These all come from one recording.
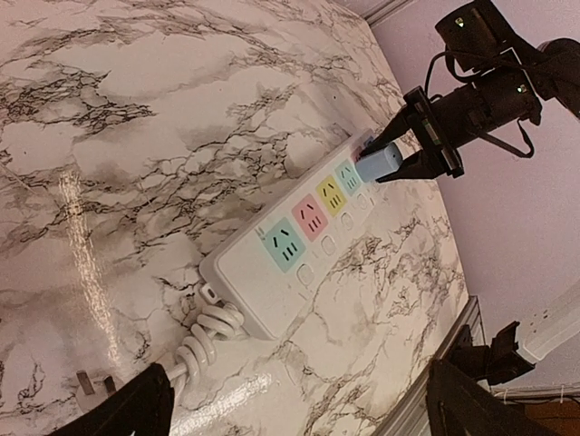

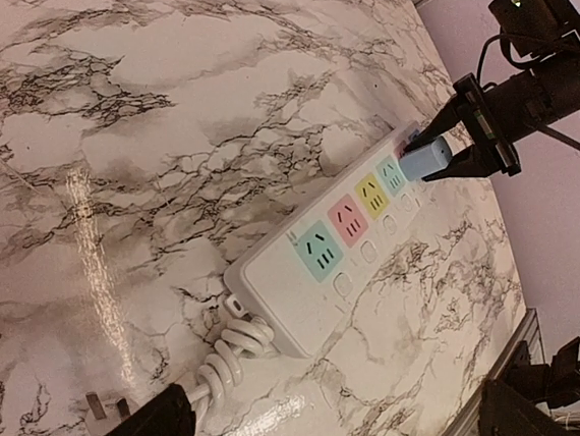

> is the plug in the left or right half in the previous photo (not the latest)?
right
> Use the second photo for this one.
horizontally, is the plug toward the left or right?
right
